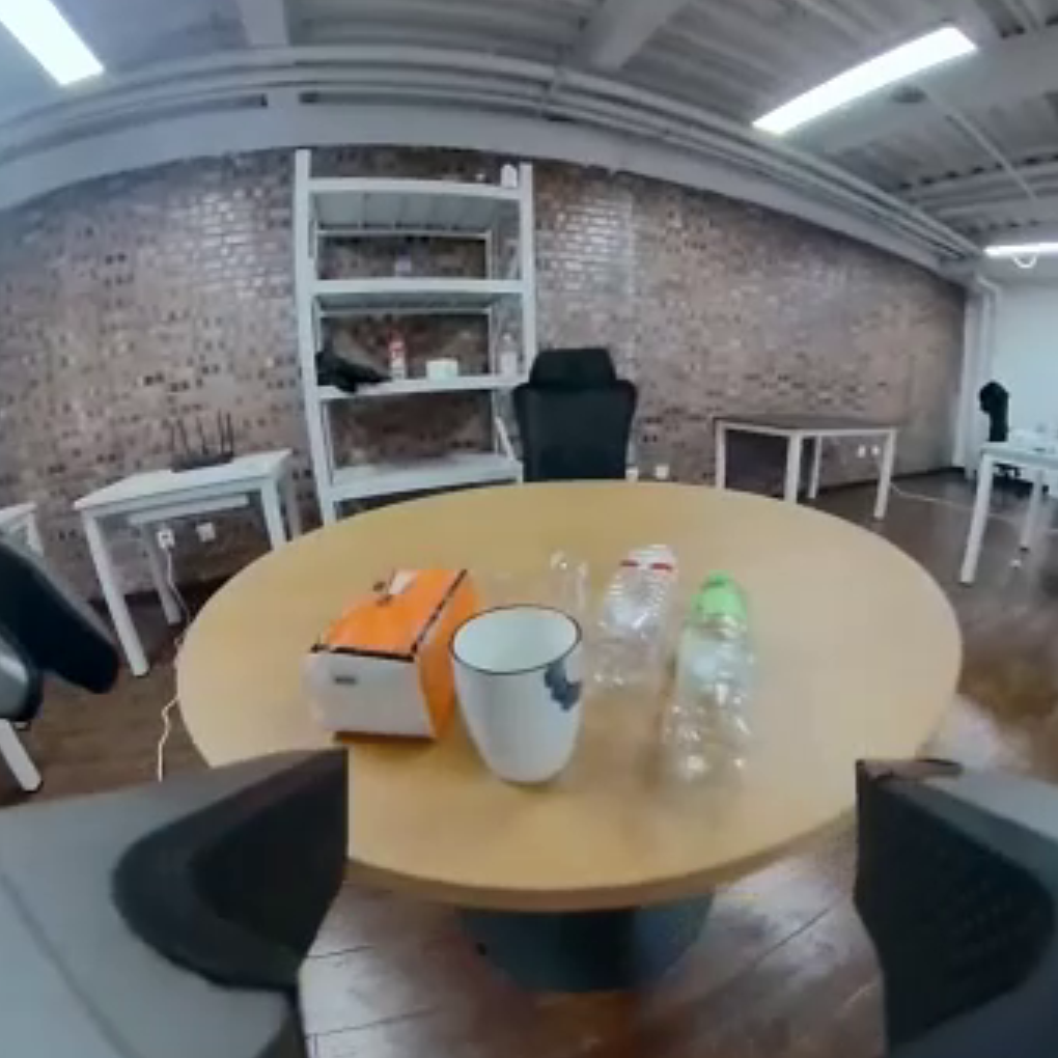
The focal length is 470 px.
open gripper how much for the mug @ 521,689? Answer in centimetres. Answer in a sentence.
The width across the mug @ 521,689 works out to 7.0 centimetres.
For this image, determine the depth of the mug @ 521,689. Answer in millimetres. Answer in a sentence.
Along the camera's viewing axis, the mug @ 521,689 is 239 millimetres out.
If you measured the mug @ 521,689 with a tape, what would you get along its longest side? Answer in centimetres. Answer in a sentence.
A ruler laid along the mug @ 521,689 would read about 11.2 centimetres.
